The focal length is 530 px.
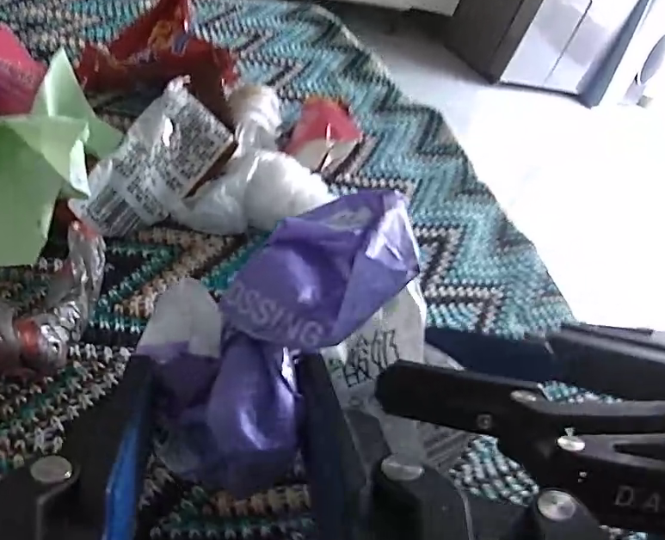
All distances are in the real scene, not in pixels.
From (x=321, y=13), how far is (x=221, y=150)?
277mm

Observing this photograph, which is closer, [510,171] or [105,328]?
[105,328]

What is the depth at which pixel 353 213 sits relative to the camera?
12.5cm

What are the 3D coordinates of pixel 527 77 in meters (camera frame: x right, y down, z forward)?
(0.881, -0.801, 2.087)

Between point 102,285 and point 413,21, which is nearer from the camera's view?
point 102,285

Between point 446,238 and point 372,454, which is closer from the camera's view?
point 372,454

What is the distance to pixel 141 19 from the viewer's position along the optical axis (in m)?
0.261

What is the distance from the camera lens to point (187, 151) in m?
0.222

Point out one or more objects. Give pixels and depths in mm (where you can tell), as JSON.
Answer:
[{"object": "clear plastic bag", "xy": [269, 186]}, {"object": "white printed wrapper", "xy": [377, 358], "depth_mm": 172}, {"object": "green paper", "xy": [28, 168], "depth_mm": 170}, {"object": "red snack bag", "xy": [166, 48], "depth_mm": 241}, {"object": "crumpled purple plastic bag", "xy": [304, 289], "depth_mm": 107}]

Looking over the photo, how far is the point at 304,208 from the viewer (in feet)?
0.762

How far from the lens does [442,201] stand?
318 mm

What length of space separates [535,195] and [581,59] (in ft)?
3.972

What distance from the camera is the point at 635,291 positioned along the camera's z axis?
1437 mm

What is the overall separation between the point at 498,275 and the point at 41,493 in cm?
27.0

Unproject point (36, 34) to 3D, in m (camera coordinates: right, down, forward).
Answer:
(-0.185, -0.151, 0.275)

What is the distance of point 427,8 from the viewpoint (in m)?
1.898

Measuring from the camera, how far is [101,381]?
0.544ft

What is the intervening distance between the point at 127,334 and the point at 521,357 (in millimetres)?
147
